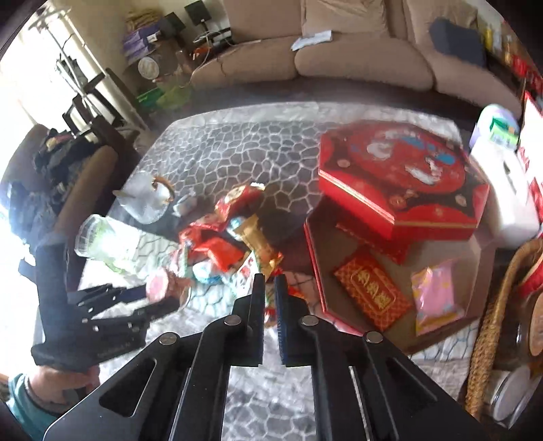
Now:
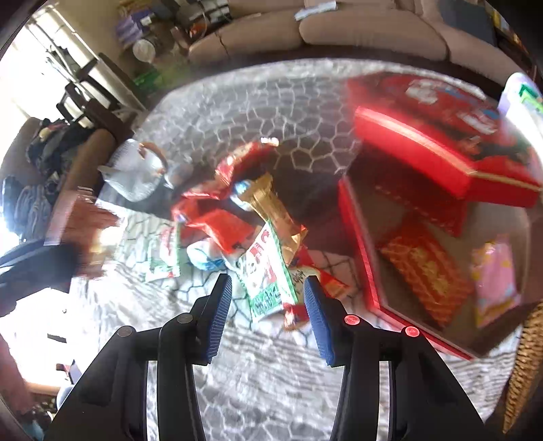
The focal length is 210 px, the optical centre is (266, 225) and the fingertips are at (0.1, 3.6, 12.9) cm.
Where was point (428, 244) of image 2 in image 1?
[373, 270]
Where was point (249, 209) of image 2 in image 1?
[240, 240]
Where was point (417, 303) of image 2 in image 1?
[361, 313]
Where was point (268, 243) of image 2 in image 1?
[253, 266]
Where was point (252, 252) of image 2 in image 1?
[242, 271]
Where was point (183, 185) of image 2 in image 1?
[188, 215]
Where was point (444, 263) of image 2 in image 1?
[385, 284]
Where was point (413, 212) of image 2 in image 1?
[364, 245]
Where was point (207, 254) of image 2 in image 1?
[209, 271]
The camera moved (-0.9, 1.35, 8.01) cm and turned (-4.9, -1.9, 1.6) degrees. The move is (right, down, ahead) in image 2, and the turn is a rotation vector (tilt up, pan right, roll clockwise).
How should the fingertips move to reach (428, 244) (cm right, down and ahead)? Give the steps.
Same point in image 1: (373, 270)
Lens distortion: too large to triangulate
Estimated depth ≈ 15.0 cm
Right of the camera ≈ 14.8 cm
Down from the camera ≈ 1.8 cm
Offset = (right, down, depth) − fingertips = (14.8, 1.8, 15.0) − (0.1, 3.6, 12.9) = (14.7, -1.8, 2.1) cm
Between the fingers? no
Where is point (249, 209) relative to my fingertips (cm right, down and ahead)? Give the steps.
Same point in image 1: (240, 240)
Lens distortion: too large to triangulate
Estimated depth ≈ 23.4 cm
Right of the camera = (x − centre x) × depth ÷ focal length = (249 − 266) × 23.4 ÷ 210 = -1.9 cm
Down from the camera = (y − centre y) × depth ÷ focal length = (209 − 225) × 23.4 ÷ 210 = -1.8 cm
Offset = (right, down, depth) − fingertips = (-1.9, -1.8, 23.4) − (0.1, 3.6, 12.9) = (-2.0, -5.4, 10.5) cm
Between the fingers? no
